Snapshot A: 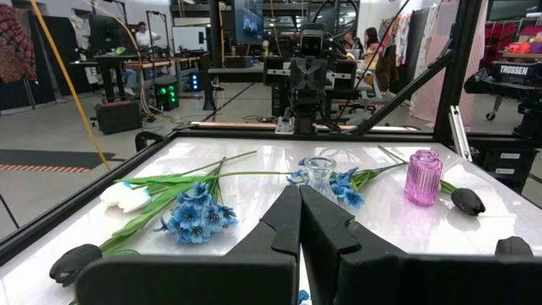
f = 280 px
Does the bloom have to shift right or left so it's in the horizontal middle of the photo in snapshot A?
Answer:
right
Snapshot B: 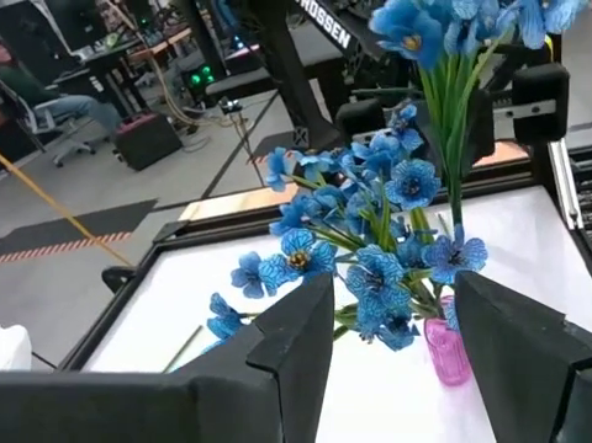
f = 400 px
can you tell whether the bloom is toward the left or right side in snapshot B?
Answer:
right
